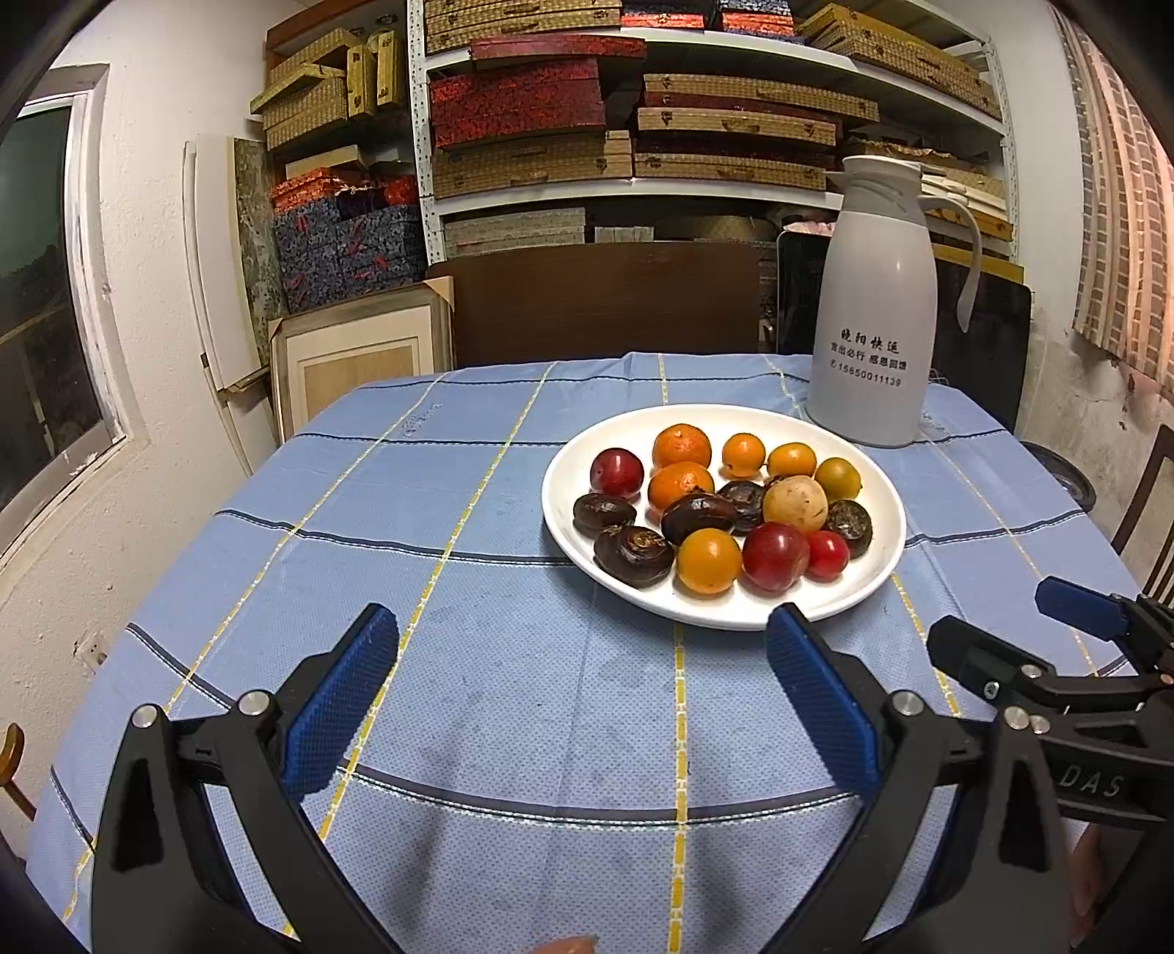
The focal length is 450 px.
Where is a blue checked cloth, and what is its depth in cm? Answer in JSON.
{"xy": [503, 816], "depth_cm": 15.6}
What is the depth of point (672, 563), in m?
0.26
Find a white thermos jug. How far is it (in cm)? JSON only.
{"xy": [878, 299], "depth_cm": 33.2}
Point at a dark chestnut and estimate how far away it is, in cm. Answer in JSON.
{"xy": [633, 555], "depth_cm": 24.9}
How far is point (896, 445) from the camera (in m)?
0.39
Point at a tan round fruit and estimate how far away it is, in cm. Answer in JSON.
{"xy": [797, 501], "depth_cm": 25.4}
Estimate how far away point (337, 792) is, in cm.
15.8
